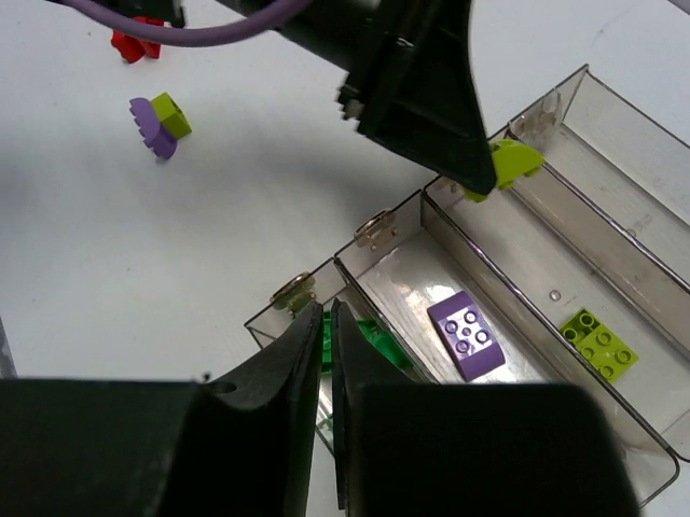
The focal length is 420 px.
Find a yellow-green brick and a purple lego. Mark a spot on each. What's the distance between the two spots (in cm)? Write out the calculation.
Yellow-green brick: at (168, 112), depth ≈ 41.4 cm
Purple lego: at (470, 344), depth ≈ 30.4 cm
Difference across the image ≈ 33.7 cm
Depth difference = 41.4 - 30.4 = 11.0 cm
Total distance = √(difference across the image² + depth difference²) = √(33.7² + 11.0²) = 35.4 cm
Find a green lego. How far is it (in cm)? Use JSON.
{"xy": [595, 341], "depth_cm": 29.1}
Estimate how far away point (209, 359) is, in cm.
35.8
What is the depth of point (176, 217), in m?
0.411
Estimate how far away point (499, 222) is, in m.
0.352
